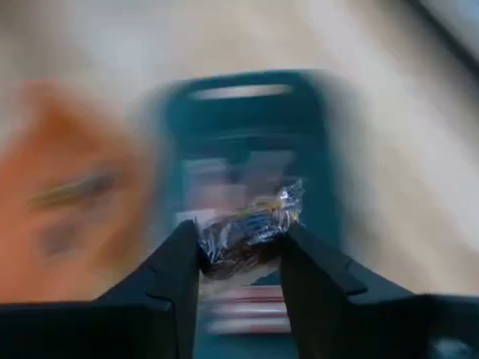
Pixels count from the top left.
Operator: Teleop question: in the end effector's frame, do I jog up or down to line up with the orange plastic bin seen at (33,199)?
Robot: Down
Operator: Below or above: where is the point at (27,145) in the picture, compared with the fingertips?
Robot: Above
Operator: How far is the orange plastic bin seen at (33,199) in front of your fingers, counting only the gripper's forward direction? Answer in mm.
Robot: 192 millimeters
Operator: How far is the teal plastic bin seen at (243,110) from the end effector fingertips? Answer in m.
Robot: 0.208 meters
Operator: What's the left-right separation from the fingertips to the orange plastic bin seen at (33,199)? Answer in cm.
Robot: Left 18.3 centimeters
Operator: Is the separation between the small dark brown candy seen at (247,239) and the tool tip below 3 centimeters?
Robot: Yes
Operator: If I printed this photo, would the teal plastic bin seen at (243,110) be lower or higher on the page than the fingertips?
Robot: Higher
